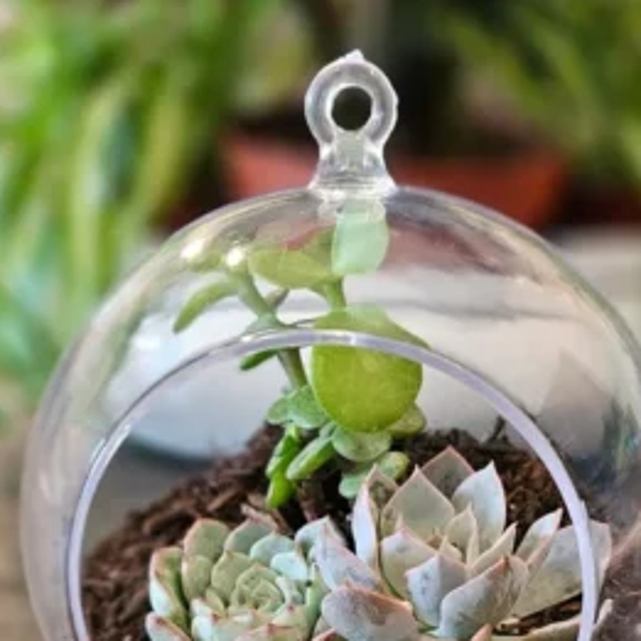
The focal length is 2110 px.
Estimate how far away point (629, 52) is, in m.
0.502
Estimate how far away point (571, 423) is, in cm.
33.1
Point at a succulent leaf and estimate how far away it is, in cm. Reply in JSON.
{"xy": [548, 637], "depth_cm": 33.4}
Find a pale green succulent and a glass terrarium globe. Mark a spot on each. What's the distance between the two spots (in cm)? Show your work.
Pale green succulent: pixel (450, 575), depth ≈ 32.8 cm
Glass terrarium globe: pixel (472, 389), depth ≈ 32.2 cm
Offset in the image plane ≈ 2.9 cm
Depth offset = 32.8 − 32.2 = 0.6 cm
Straight-line distance = √(offset in the image plane² + depth offset²) = √(2.9² + 0.6²) = 3.0 cm
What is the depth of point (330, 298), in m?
0.330
